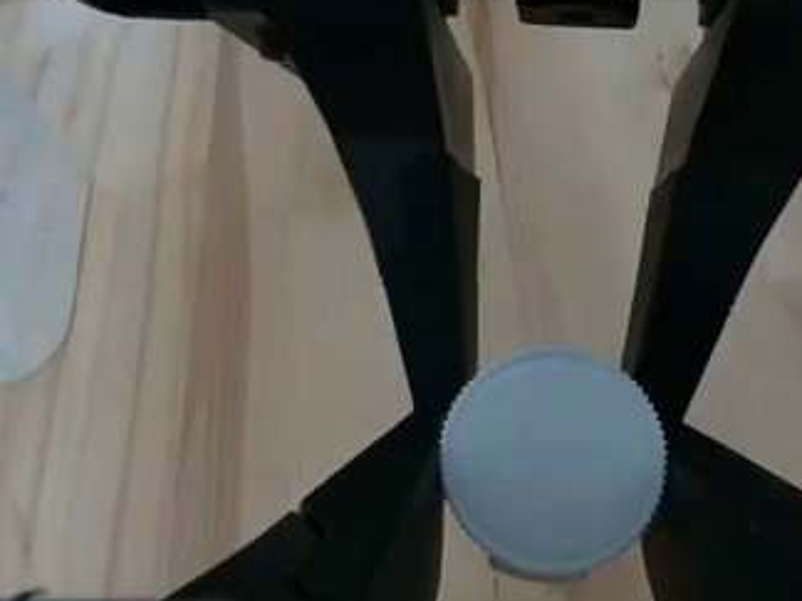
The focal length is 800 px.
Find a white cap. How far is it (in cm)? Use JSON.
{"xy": [553, 439], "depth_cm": 10.9}
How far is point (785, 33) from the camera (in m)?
0.100
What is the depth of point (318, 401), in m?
0.312
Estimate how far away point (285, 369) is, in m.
0.323
